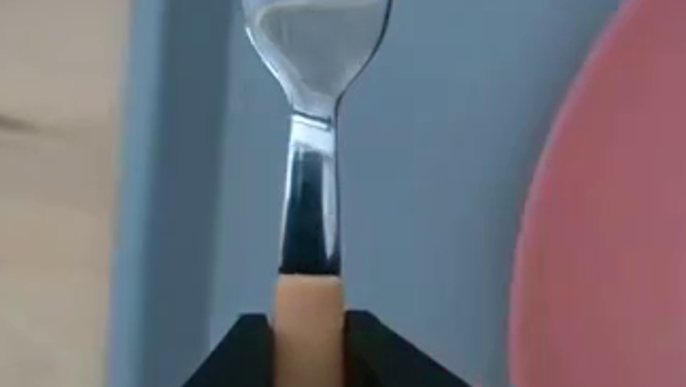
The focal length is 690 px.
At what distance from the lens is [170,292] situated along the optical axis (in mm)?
182

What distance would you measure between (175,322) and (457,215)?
3.17 inches

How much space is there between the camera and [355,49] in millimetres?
101

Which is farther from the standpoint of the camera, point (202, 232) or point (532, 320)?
point (202, 232)

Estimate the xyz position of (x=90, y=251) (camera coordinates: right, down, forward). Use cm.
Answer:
(-7.5, 1.7, 19.7)

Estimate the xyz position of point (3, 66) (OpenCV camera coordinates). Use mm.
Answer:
(-101, -38, 195)

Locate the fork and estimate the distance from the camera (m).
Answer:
[313,32], 0.101 m

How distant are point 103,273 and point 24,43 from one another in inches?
2.83

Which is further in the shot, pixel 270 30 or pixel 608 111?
pixel 608 111

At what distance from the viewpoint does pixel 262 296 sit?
192 millimetres

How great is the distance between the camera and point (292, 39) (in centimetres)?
10.0

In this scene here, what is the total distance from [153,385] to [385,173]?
84mm

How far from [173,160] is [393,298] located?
0.228ft

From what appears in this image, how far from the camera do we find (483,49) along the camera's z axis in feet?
0.598

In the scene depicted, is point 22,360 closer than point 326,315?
No

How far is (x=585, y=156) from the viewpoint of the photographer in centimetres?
16.5

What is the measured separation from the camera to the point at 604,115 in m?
0.165

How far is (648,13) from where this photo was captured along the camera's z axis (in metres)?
0.162
